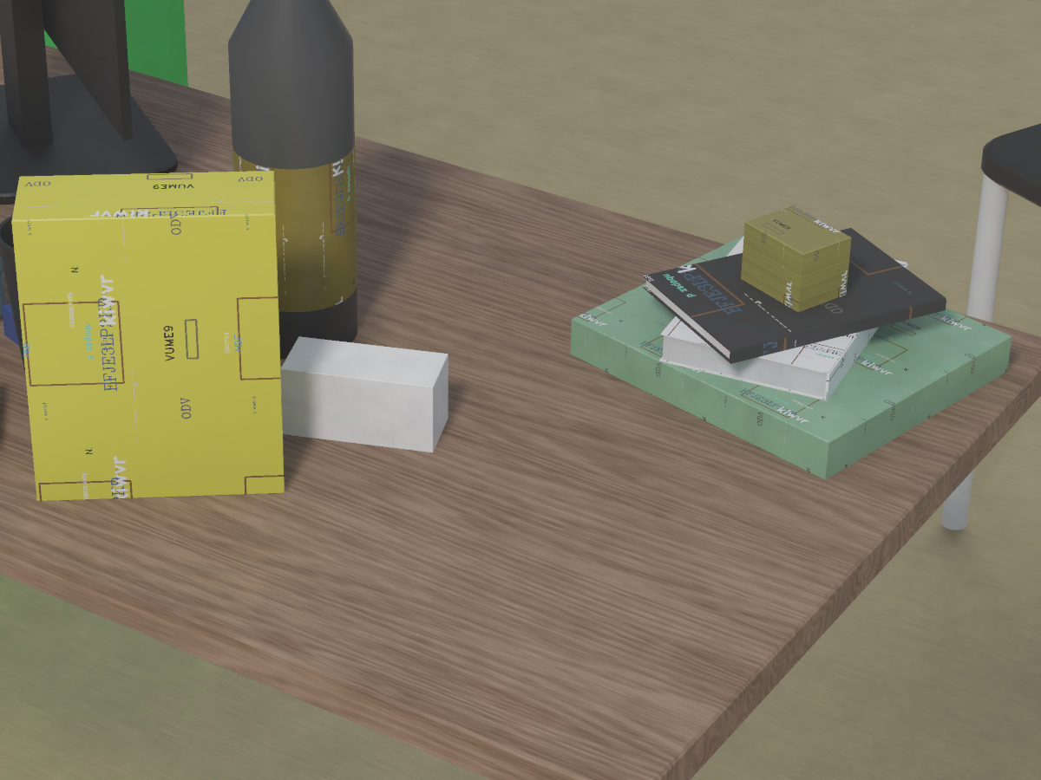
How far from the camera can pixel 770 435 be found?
1795 mm

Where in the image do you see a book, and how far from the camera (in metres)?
(775,325), 1.830 metres

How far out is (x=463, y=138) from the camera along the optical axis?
3735 mm

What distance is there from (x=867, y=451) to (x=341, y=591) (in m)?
0.396

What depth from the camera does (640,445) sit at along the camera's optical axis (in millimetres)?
1808

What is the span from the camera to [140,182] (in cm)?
167.5

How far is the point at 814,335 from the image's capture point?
1826 mm

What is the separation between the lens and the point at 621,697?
5.115 feet

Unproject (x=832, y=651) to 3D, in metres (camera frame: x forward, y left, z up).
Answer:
(2.674, -0.322, -0.270)

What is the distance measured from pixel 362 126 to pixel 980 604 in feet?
4.547

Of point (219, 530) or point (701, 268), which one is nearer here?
point (219, 530)

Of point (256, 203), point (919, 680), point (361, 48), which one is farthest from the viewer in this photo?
point (361, 48)

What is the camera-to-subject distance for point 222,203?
5.418 feet

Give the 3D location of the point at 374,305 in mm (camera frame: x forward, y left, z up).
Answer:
(1977, 112, 65)

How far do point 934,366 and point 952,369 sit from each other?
13 millimetres

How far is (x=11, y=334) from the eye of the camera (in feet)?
6.288

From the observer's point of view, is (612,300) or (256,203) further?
(612,300)

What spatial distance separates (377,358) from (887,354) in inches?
14.51
